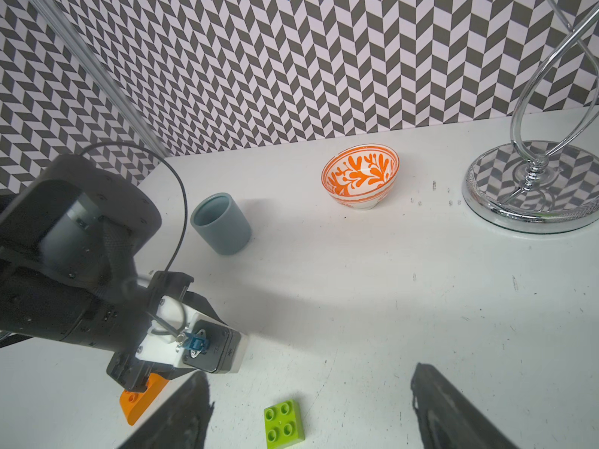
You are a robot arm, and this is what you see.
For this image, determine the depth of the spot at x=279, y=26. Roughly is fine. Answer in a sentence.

The depth is 0.47 meters.

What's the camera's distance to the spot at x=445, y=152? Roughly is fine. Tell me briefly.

0.42 meters, roughly.

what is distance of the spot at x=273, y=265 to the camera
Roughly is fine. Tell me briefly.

0.37 meters.

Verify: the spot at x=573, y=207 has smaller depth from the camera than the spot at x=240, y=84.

yep

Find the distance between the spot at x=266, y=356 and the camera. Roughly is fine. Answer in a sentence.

Its depth is about 0.29 meters.

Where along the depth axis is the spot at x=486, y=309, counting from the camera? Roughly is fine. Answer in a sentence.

It's roughly 0.26 meters from the lens.

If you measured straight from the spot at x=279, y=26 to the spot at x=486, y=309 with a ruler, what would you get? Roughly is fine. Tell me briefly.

About 0.52 meters apart.

